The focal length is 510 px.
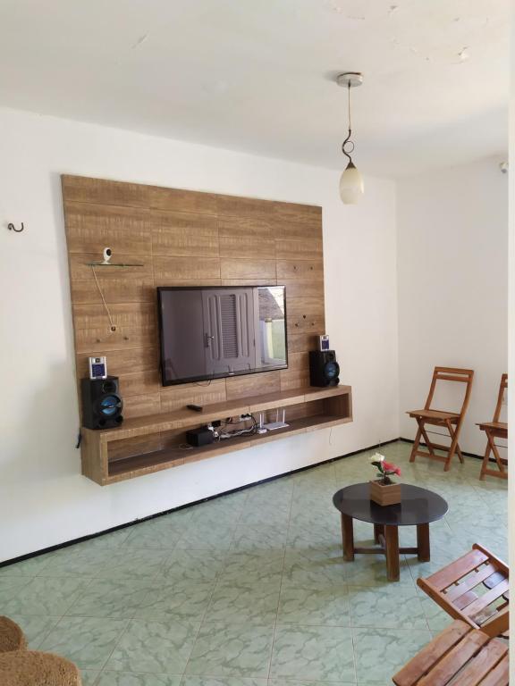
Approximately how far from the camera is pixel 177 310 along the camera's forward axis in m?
3.49

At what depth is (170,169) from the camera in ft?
11.6

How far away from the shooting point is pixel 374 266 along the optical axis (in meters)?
4.93

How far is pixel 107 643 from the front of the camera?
225 cm

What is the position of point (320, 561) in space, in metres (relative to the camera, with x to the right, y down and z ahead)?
(0.36, 1.25, 2.89)

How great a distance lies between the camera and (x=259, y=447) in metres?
4.15

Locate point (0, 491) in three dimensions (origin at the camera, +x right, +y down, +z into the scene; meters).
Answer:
(-1.49, 0.86, 2.93)

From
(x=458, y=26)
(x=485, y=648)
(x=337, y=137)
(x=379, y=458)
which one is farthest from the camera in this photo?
(x=337, y=137)

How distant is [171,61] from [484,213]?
313cm

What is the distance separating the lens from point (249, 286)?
153 inches

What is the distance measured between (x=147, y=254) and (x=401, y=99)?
1.84 meters

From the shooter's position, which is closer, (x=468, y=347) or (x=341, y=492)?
(x=341, y=492)

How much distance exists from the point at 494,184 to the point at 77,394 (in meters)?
3.73

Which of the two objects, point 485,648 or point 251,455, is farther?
point 251,455

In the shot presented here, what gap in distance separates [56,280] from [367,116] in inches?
85.9

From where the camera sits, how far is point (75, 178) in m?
3.10

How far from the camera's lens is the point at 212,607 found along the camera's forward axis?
2488mm

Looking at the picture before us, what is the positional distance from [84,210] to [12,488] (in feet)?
5.68

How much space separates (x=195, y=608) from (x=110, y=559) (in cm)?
77

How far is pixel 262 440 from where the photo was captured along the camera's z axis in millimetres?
3744

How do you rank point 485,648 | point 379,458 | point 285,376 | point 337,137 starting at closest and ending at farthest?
point 485,648 < point 379,458 < point 337,137 < point 285,376

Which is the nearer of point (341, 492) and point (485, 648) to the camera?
point (485, 648)

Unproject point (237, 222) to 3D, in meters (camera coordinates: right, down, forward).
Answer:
(-0.16, -0.93, 3.90)
